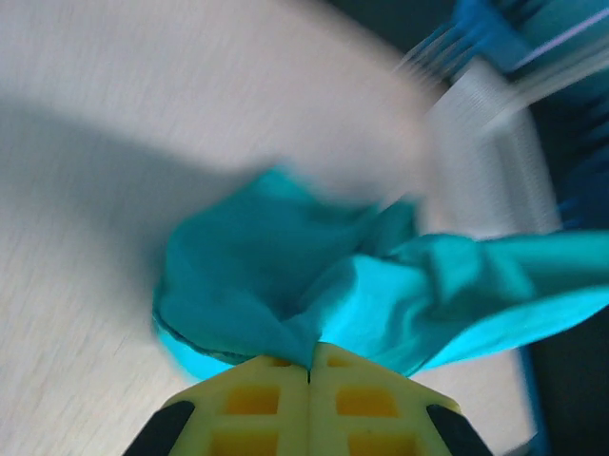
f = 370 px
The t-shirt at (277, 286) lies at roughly 38 centimeters from the camera.
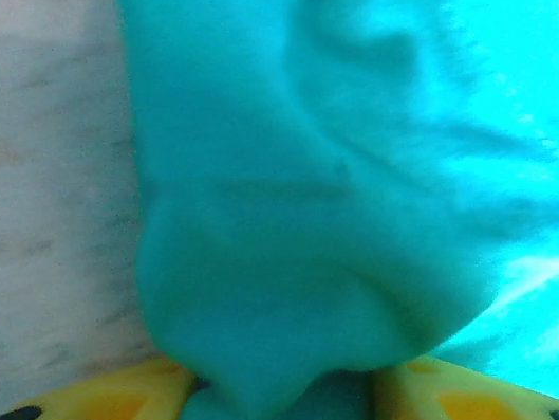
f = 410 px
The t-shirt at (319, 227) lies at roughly 7 centimeters from the camera.
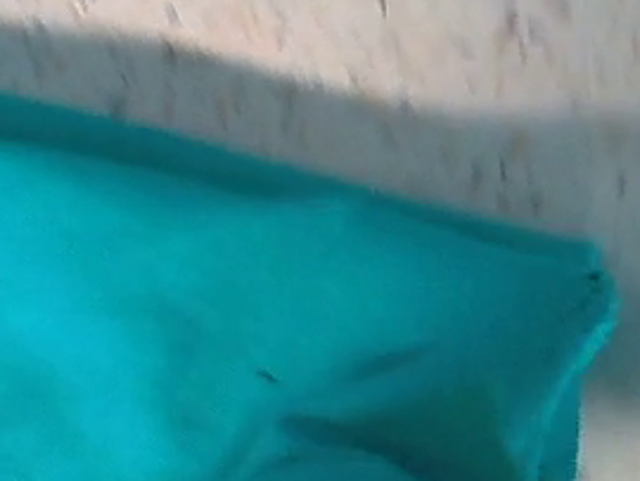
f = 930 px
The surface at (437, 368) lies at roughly 13 centimeters from the camera.
